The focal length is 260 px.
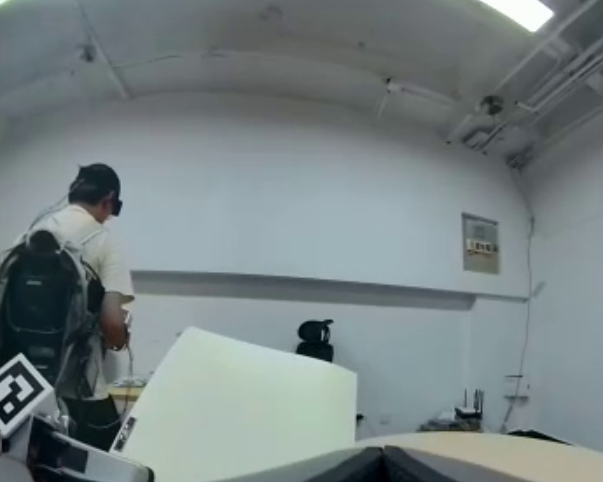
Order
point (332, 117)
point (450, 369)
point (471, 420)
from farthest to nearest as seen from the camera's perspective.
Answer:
point (332, 117) → point (450, 369) → point (471, 420)

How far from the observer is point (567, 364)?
1305mm

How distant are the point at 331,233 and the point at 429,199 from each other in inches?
36.07

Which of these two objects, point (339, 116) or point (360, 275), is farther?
point (339, 116)

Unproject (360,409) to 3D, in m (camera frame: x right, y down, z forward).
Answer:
(0.403, 1.275, 1.702)

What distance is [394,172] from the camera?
86.43 inches

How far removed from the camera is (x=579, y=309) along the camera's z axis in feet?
4.411

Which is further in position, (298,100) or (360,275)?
(298,100)

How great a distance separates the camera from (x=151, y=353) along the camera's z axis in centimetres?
181.4

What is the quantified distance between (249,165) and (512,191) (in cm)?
252.4

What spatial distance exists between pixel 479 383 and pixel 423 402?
1.866ft

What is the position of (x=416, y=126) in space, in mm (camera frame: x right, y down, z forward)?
(1015, -1138, 2371)

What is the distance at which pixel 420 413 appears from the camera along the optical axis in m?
1.680

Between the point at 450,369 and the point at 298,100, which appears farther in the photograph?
the point at 298,100

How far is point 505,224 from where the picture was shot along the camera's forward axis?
83.49 inches

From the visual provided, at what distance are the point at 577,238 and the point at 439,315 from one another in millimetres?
1450

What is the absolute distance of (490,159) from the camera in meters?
2.341

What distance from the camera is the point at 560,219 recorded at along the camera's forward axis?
1.744m

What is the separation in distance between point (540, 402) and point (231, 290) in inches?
114.05

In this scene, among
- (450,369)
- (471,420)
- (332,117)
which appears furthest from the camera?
(332,117)

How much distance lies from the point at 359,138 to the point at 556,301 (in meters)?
2.288

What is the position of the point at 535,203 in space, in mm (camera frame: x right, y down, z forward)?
(2298, -549, 2082)

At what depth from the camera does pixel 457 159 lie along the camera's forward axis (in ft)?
7.526
